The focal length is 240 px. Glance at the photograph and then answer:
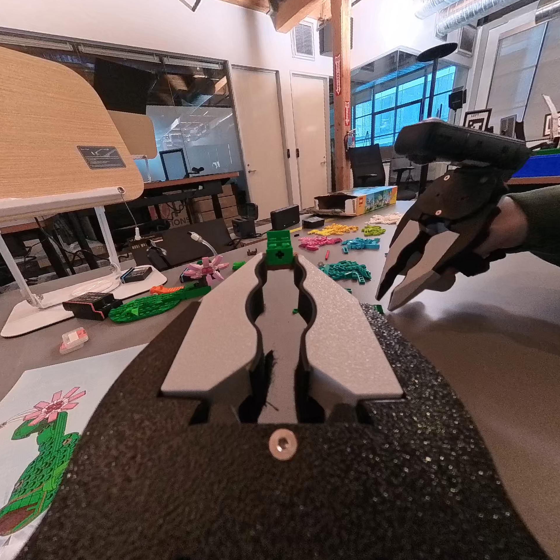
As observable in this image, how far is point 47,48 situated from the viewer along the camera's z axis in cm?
256.1

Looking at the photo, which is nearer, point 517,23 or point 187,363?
point 187,363

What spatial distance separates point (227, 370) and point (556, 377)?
0.826 feet

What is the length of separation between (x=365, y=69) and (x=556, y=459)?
6401mm

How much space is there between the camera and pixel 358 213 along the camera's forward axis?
0.783 m

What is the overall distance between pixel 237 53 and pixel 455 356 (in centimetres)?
495.4

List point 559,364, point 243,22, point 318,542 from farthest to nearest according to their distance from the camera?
point 243,22 > point 559,364 > point 318,542

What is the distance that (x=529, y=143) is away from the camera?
416.2 centimetres

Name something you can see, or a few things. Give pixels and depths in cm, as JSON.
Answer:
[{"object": "tabletop", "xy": [456, 349], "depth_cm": 21.4}, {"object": "finished pink flower", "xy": [207, 270], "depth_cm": 34.2}, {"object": "green brick assembly", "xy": [278, 250], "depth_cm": 14.0}]

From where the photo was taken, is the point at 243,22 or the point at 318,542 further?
the point at 243,22

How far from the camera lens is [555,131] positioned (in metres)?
2.444

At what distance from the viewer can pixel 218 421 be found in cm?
5.6

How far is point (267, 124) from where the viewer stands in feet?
13.894

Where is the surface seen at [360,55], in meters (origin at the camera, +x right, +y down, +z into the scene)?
(1.415, -3.956, 4.157)

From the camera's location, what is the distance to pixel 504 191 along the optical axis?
211 millimetres

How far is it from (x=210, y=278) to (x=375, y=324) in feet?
1.012

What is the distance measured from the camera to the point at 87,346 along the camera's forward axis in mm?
284

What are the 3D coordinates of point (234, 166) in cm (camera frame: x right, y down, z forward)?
(-81.0, -199.1, 413.6)
